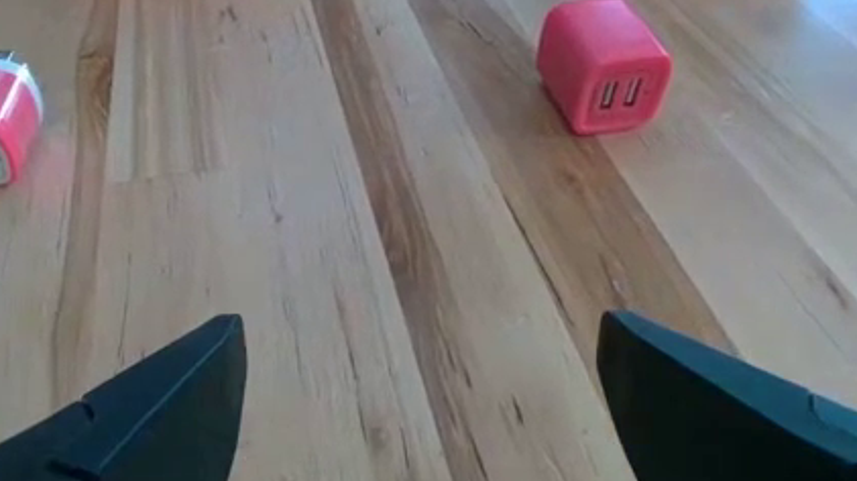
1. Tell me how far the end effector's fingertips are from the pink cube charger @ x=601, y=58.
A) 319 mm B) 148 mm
B
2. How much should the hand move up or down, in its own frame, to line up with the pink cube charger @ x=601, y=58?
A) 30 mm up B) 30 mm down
A
